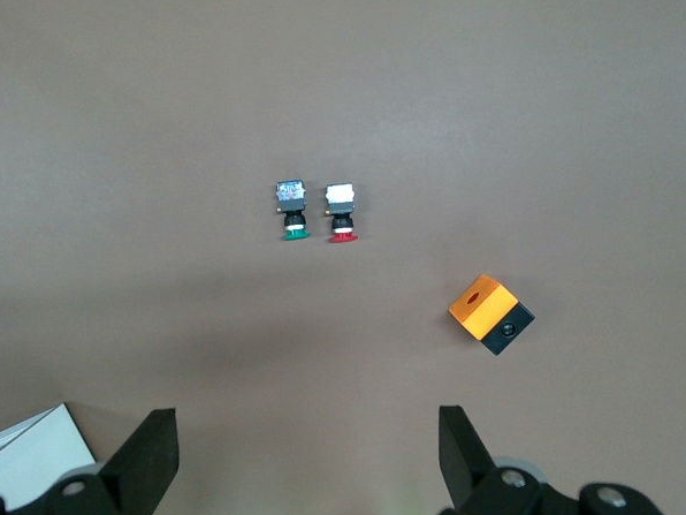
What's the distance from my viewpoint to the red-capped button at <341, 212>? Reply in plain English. Roughly 601 mm.
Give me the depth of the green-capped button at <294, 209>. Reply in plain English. About 603 mm from the camera.
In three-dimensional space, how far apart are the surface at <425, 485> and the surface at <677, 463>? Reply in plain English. Somewhere around 387 mm.
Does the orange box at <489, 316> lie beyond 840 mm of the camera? No.
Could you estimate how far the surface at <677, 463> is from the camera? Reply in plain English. It's 687 mm away.
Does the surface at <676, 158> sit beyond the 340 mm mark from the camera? Yes.
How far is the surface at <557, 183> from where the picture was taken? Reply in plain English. Around 621 mm.
